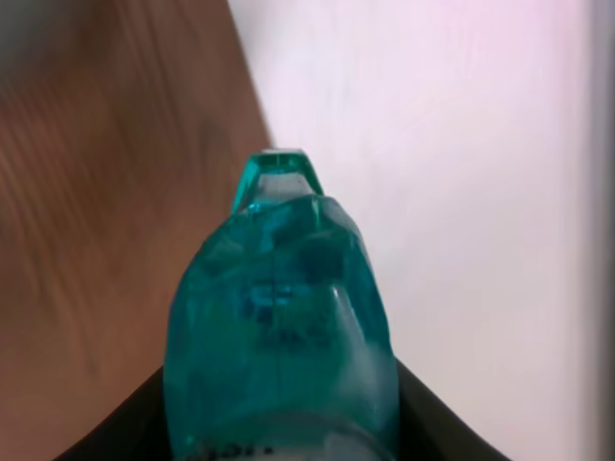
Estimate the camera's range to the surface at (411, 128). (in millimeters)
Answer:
470
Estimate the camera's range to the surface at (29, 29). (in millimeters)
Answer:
352
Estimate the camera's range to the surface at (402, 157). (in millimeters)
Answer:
493
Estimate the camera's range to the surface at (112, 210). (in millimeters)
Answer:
424
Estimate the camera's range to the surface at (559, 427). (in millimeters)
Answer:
565
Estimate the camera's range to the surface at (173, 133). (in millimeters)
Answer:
473
